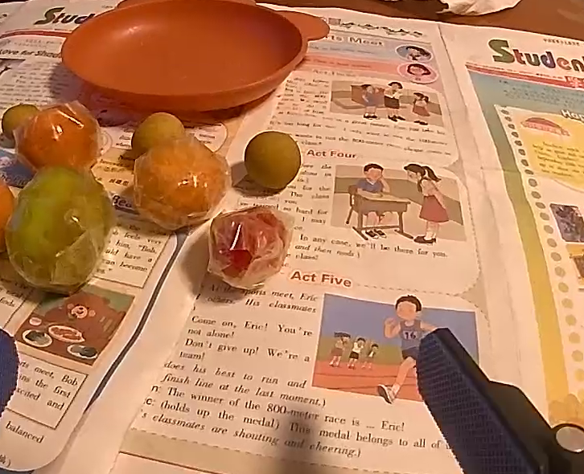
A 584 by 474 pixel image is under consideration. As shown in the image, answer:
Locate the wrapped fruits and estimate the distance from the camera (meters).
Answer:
(58, 230), 0.162 meters

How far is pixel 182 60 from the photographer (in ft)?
0.979

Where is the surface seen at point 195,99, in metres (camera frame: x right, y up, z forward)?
(-0.048, 0.069, 0.237)

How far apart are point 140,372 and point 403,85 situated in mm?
235

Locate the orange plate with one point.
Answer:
[183, 53]

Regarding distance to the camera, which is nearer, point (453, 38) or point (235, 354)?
point (235, 354)

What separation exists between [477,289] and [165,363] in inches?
4.92

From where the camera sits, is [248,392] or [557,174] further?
[557,174]

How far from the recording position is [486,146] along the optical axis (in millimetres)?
259

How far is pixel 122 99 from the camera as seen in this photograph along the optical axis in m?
0.243

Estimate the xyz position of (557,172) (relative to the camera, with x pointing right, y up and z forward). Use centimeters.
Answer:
(15.1, 3.3, 24.7)

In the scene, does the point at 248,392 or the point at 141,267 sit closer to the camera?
the point at 248,392

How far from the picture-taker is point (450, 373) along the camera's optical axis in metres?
0.099

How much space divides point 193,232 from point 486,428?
0.498 feet

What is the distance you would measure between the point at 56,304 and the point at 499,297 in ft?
0.582

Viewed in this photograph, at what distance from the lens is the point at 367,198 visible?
8.86 inches

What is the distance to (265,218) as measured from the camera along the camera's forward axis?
177 millimetres

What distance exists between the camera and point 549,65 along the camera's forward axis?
0.328m

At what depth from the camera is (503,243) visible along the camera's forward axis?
211 mm
